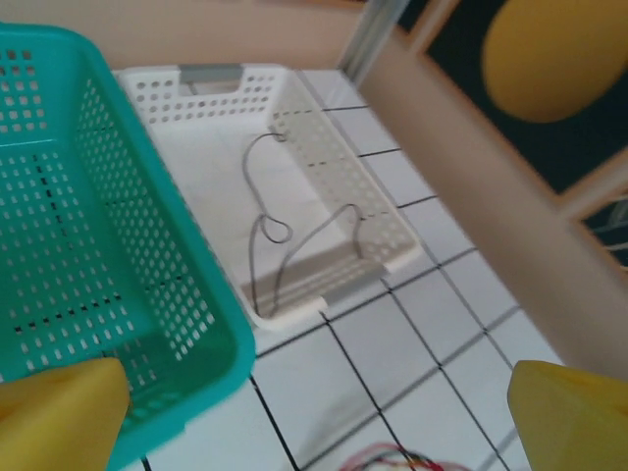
from the fingertips, is the teal basket at column 110, row 270 under 20 centimeters away
Yes or no? No.
In the image from the wrist camera, what shift lines the gripper up on the white basket at column 201, row 112? Round it. Left: 14 centimeters, then up: 0 centimeters.
how far ahead along the gripper direction is the white basket at column 201, row 112
Round it. About 41 centimeters.
